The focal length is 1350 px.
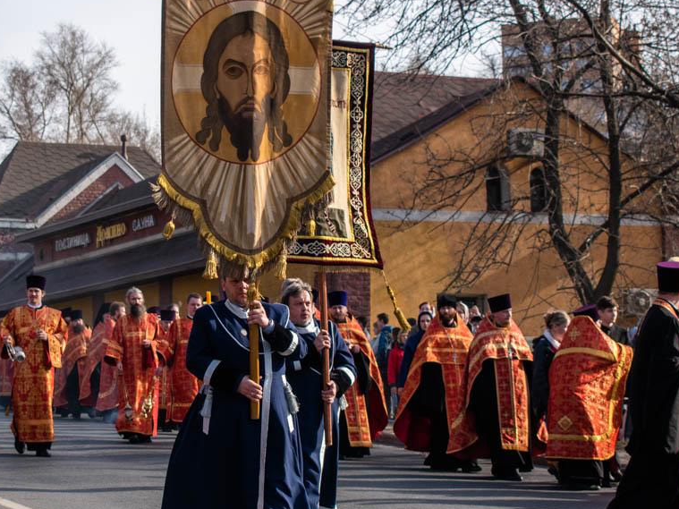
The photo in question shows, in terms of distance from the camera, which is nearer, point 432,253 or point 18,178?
point 432,253

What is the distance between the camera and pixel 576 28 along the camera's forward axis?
21021 millimetres

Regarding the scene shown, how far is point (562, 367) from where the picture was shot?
44.1 ft

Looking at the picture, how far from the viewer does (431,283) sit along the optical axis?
3263cm

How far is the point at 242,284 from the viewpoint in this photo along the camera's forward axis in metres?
7.86

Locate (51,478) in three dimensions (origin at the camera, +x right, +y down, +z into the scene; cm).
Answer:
(-279, 217, 1294)

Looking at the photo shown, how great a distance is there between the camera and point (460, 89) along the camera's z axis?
1451 inches

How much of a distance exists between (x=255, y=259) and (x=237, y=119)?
965 millimetres

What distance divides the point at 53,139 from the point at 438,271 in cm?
3310

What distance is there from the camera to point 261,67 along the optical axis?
30.2 ft

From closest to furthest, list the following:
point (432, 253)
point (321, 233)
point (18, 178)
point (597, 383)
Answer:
point (321, 233) → point (597, 383) → point (432, 253) → point (18, 178)

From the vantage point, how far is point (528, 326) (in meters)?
32.4

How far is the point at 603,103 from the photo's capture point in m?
21.4

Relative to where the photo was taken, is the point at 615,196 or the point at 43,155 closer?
the point at 615,196

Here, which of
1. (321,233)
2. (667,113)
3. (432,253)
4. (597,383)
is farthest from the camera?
(432,253)

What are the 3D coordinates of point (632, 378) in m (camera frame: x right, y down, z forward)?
(1.85, 0.79, 8.71)

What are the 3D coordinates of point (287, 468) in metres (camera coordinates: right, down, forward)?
(-0.28, 1.17, 7.37)

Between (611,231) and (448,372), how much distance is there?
615cm

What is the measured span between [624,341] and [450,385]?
83.6 inches

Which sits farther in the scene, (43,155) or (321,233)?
(43,155)

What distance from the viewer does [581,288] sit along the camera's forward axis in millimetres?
21230

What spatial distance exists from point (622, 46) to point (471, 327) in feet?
15.1

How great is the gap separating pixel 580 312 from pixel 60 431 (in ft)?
34.8
